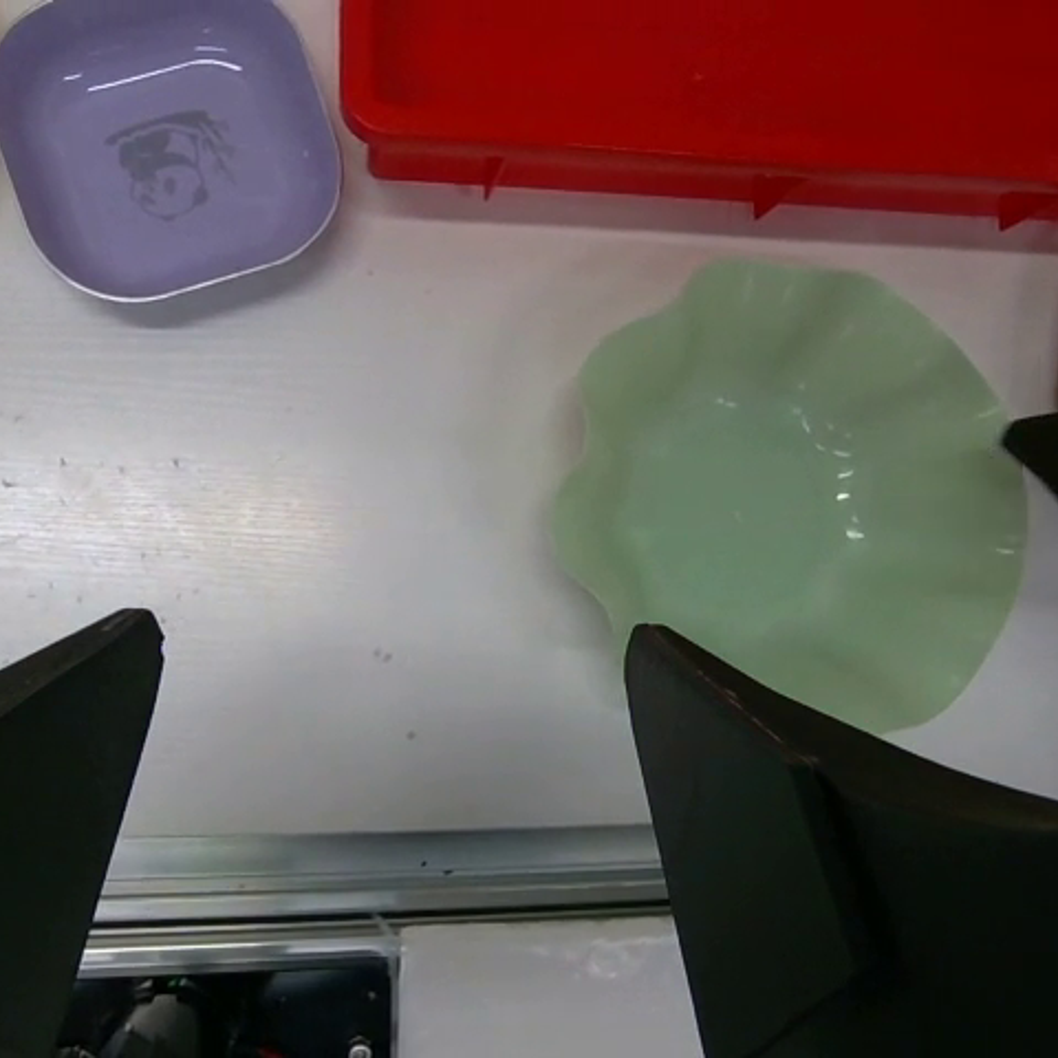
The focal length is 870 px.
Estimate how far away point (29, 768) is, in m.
0.104
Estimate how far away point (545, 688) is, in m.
0.422
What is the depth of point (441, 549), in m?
0.420
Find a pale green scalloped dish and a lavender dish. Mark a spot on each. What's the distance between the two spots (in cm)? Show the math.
Pale green scalloped dish: at (799, 494), depth ≈ 44.7 cm
Lavender dish: at (166, 137), depth ≈ 41.4 cm
Gap across the image ≈ 36.1 cm
Depth gap = 44.7 − 41.4 = 3.3 cm
Distance = √(gap across the image² + depth gap²) = √(36.1² + 3.3²) = 36.3 cm
